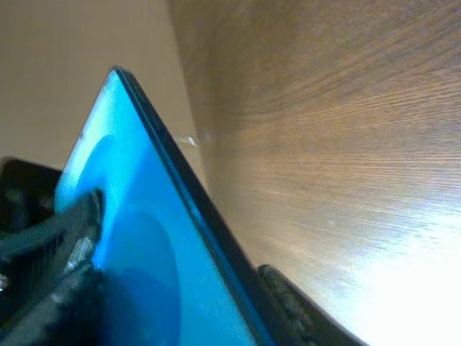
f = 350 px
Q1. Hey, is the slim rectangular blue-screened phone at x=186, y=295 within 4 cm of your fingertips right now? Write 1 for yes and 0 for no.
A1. 1

